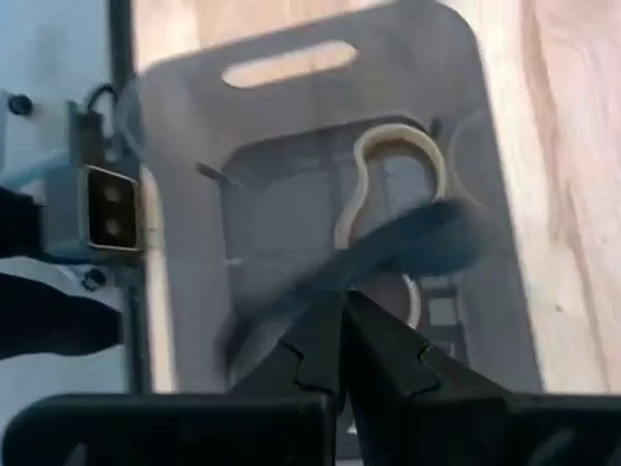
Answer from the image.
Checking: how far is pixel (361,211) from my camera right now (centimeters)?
Approx. 22.1 centimeters.
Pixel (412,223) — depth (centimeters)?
Approx. 18.4 centimeters.
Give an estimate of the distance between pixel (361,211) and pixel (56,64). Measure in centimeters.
Approx. 124.6 centimeters.
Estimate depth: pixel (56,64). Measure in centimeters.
Approx. 112.4 centimeters.
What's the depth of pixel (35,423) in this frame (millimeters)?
Approx. 34 millimeters.
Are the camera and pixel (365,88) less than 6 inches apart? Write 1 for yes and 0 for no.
0
